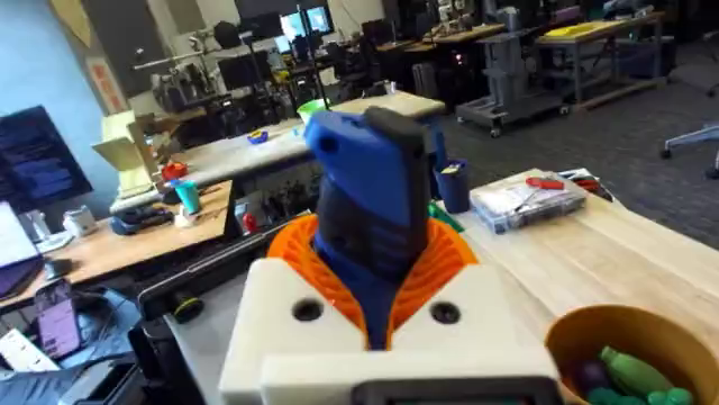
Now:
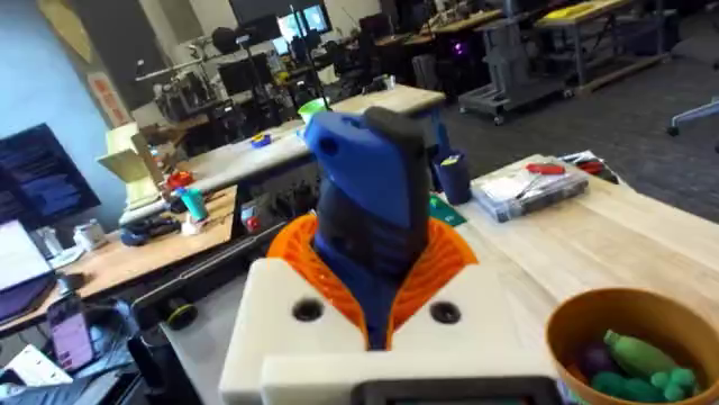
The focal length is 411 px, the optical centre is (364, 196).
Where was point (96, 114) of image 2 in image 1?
[92, 99]
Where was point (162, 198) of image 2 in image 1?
[155, 188]
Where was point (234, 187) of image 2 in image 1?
[229, 182]
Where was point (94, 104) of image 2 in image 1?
[92, 89]
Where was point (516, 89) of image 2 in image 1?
[514, 103]
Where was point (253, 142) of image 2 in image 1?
[250, 138]
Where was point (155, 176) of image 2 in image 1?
[149, 165]
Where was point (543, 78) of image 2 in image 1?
[541, 94]
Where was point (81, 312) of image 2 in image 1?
[70, 298]
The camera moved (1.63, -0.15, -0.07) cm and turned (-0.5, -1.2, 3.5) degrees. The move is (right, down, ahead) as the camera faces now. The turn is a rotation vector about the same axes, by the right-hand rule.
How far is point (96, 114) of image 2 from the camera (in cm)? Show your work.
Match in image 1: (92, 99)
Lens distortion: small
With the camera's turn undone = (92, 99) rotated by (0.5, 1.2, -3.5) degrees = (98, 113)
Shift in x = 98 - 96 = 2 px, too small to triangulate
Depth ≈ 255.9 cm
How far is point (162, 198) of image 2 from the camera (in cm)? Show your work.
Match in image 1: (155, 188)
Lens distortion: small
With the camera's turn undone = (155, 188) rotated by (0.5, 1.2, -3.5) degrees = (165, 197)
Shift in x = 165 - 162 = 3 px, too small to triangulate
Depth ≈ 204.4 cm
